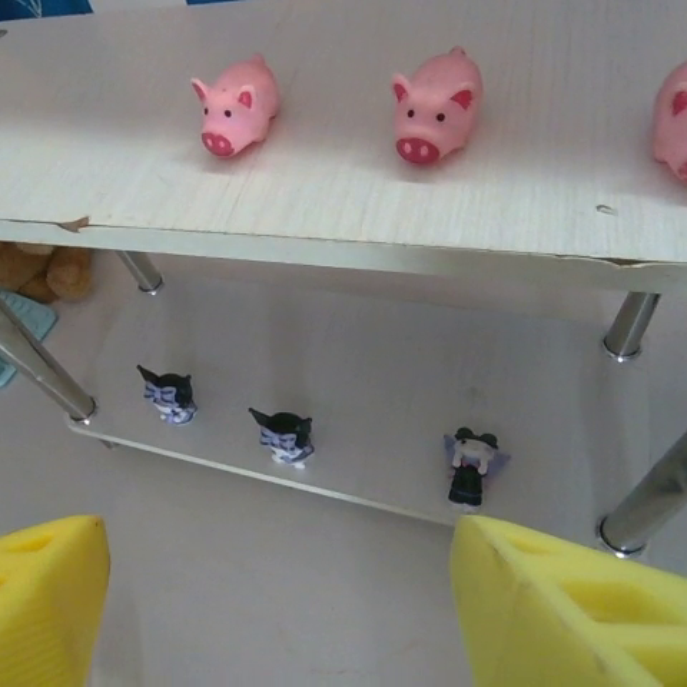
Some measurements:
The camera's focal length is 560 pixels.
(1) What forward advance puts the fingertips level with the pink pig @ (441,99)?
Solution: ~6.2 in
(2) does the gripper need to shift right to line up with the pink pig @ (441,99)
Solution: Yep
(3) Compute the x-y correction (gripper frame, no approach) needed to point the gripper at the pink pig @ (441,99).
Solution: Right: 2.4 in, then up: 2.4 in
